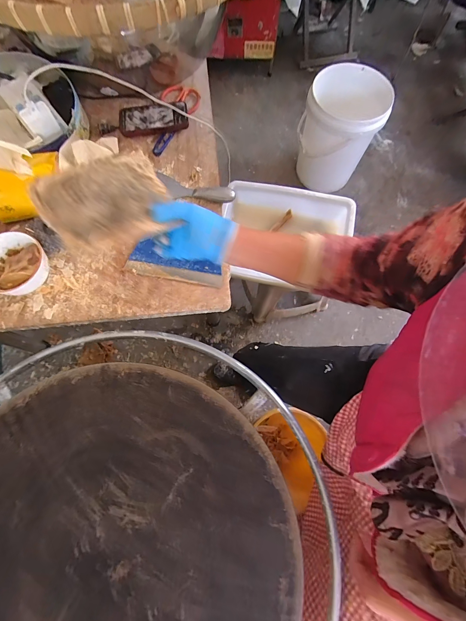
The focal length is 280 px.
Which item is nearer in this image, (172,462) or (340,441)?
(172,462)

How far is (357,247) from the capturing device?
38.5 cm

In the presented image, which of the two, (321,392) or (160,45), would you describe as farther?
(160,45)

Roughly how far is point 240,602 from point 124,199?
22.88 inches

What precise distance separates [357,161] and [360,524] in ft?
4.029

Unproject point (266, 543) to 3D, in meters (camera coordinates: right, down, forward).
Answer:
(0.049, 0.347, 0.393)

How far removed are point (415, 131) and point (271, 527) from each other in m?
1.762

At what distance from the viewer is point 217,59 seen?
59.26 inches

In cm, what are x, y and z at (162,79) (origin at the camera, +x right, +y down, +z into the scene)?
(-17.4, -56.9, 71.5)

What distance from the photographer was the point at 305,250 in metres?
0.410

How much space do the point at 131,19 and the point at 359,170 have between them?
3.466 ft

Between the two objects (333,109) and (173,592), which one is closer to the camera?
(173,592)

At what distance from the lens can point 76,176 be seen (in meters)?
0.388

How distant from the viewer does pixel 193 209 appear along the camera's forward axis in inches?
15.39

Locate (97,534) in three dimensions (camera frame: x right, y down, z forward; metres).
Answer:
(-0.201, 0.333, 0.396)

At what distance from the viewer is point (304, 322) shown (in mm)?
1088

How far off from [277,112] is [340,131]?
0.682 metres

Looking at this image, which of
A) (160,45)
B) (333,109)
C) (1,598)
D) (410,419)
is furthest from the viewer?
(333,109)

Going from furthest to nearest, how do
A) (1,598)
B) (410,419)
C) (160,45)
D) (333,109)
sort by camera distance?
(333,109)
(160,45)
(1,598)
(410,419)

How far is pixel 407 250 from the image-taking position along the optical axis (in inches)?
10.69

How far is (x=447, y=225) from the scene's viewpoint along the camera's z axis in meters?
0.227

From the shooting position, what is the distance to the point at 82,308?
1.739 ft

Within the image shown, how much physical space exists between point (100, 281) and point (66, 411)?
0.242m
